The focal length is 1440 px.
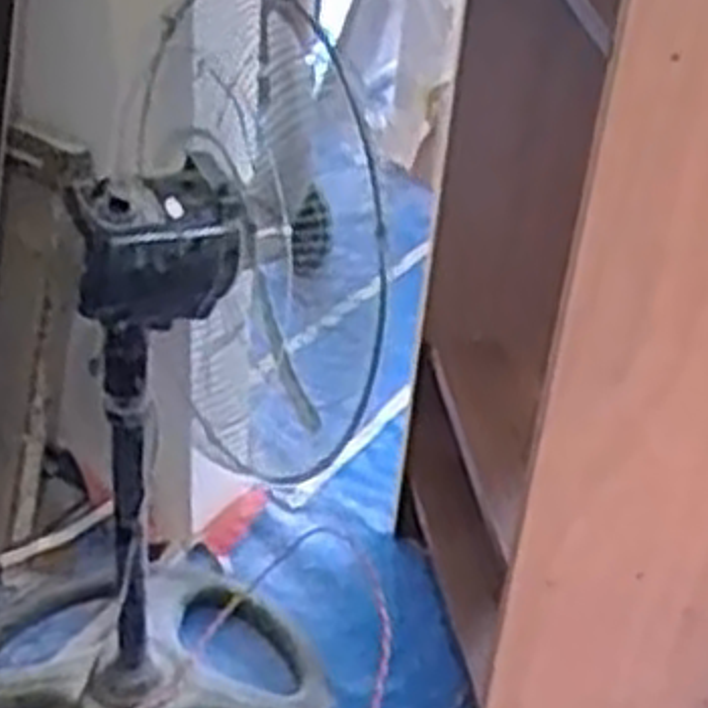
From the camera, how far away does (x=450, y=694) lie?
185.5 cm

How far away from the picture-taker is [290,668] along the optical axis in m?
1.79

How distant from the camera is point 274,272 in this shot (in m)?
1.40

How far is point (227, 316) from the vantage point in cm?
140.9

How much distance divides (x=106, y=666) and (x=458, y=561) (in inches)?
20.08

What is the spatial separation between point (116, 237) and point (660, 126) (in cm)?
47.8

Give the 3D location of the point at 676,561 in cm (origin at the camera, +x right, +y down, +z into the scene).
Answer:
(35.5, 22.7, 158.3)

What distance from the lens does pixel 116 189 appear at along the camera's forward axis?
1.28m

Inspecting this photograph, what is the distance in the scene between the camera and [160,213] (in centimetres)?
128.2

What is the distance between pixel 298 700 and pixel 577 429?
56.0cm

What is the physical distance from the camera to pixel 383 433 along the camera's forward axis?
2197 millimetres

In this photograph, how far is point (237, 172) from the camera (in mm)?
1327

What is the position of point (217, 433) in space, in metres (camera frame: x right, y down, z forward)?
(-0.148, 0.087, 1.578)

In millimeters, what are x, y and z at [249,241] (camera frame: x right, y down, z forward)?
(-97, -105, 1349)

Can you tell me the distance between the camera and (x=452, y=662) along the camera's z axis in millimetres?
1918

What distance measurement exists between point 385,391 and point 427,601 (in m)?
0.41

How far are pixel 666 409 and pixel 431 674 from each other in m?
0.61

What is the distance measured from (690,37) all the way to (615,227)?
0.20 m
